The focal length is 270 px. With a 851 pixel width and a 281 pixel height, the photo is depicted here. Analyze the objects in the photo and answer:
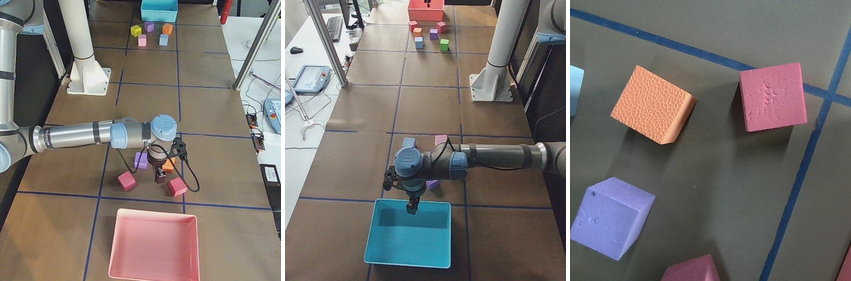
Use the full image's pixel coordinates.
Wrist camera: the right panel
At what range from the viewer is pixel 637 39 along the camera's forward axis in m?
0.33

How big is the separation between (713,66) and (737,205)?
173mm

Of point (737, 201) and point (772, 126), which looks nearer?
point (772, 126)

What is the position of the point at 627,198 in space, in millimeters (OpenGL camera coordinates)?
(-91, -64, -303)

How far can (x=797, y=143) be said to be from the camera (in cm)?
32.2

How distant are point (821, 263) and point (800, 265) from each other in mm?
25

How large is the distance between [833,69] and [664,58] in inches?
7.96

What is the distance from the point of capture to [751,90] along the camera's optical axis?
0.27m

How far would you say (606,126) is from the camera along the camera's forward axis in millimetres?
345

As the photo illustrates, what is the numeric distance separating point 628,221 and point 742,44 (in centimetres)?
23.8

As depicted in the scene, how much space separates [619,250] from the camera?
0.29m

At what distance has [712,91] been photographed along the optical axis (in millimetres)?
329

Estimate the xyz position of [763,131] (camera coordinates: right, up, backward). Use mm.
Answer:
(65, 10, -325)

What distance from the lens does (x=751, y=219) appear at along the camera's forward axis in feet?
1.09

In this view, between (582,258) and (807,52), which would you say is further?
(582,258)

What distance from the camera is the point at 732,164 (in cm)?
33.1

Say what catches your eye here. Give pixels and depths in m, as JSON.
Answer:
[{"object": "orange cube", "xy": [652, 111], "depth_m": 0.277}]

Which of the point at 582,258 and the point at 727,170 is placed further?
the point at 582,258
